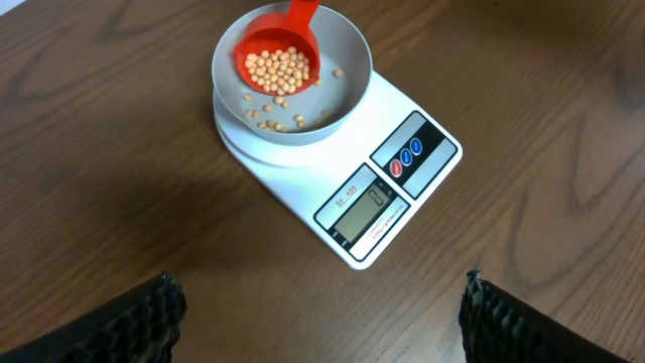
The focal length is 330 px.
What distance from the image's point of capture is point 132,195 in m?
0.294

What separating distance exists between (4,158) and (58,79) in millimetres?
92

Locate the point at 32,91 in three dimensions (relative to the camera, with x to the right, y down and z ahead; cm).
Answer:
(-29.4, -9.1, 32.5)

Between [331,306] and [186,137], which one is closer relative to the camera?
[331,306]

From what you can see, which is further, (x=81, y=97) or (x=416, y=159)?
(x=81, y=97)

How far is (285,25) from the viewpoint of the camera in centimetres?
23.7

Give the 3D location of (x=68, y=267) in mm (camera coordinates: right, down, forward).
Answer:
(-216, 72, 272)

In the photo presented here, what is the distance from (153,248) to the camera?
0.916ft

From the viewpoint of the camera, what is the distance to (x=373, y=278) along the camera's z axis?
27.7 cm

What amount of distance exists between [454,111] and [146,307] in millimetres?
323

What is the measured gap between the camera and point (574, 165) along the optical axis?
0.316 meters

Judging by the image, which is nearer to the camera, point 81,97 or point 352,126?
point 352,126

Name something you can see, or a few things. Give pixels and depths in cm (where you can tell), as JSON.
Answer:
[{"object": "pale grey-white bowl", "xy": [338, 101], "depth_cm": 28.1}, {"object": "red scoop", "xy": [301, 15]}, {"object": "white digital scale", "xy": [301, 176], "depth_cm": 27.9}]

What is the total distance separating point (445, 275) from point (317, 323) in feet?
0.378

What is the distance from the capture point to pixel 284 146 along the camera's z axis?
264 millimetres

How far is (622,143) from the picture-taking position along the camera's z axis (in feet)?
1.068

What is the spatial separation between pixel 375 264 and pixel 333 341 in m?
0.070

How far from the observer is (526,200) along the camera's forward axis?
0.303m
